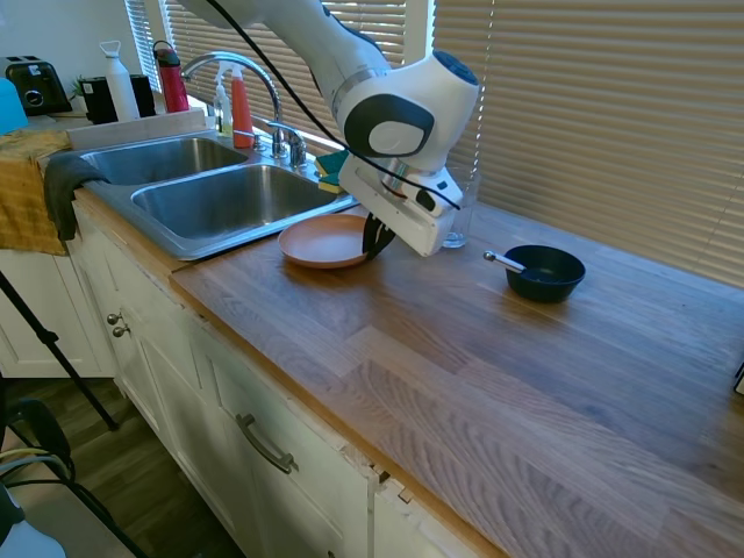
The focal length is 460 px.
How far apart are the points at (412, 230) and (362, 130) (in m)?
0.198
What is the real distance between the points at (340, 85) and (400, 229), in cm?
23.0
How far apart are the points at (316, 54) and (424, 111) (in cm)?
15.3
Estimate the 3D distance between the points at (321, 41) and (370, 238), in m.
0.302
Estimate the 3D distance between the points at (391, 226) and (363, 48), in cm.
24.8
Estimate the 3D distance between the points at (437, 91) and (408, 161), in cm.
9.9
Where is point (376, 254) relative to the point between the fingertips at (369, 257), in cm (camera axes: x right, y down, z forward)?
1.2, -0.4, -2.8
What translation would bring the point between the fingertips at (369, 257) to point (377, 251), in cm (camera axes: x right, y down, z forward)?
1.4, -0.8, -3.5
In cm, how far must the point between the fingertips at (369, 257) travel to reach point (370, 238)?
4.7
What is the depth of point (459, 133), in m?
0.578
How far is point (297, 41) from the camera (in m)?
0.530
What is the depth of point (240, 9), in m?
0.377
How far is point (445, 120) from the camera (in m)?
0.553
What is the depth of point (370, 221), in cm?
73.0
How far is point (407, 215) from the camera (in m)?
0.668
